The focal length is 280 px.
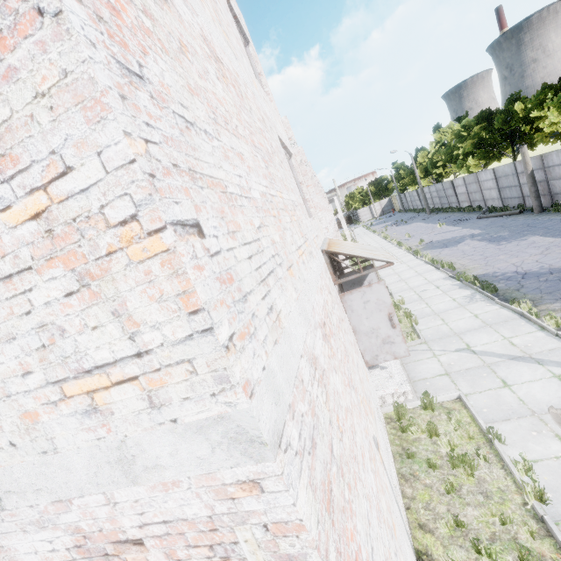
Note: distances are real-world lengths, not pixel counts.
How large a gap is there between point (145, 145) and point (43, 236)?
2.07 feet

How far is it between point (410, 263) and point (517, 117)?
2063 centimetres

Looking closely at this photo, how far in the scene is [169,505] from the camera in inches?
60.4

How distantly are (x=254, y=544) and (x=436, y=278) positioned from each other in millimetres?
16292

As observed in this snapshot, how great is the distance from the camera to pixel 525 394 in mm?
6344

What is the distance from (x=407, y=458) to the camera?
5938mm

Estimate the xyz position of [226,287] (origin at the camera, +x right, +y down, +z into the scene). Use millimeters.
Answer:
(-283, 34, 1472)

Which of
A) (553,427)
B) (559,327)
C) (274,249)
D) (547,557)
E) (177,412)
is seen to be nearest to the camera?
(177,412)

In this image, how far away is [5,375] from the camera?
5.05 feet

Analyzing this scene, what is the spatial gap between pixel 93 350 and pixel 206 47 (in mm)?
3136

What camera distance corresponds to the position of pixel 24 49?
1.09m

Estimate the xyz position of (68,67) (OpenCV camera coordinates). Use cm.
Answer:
(-81, -82, 108)

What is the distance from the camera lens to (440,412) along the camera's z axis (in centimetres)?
678

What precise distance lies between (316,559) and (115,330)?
60.1 inches

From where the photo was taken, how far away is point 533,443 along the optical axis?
5.27m

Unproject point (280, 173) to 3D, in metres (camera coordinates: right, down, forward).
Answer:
(0.01, -1.89, 4.93)

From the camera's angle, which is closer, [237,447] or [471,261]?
[237,447]

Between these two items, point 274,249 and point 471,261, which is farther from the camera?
point 471,261

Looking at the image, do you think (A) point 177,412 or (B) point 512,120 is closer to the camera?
(A) point 177,412

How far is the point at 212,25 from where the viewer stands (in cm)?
363

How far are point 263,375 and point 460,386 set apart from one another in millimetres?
7850

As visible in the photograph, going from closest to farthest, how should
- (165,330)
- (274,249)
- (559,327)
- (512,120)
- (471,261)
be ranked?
(165,330)
(274,249)
(559,327)
(471,261)
(512,120)

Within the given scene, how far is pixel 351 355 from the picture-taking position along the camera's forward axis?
18.1 ft
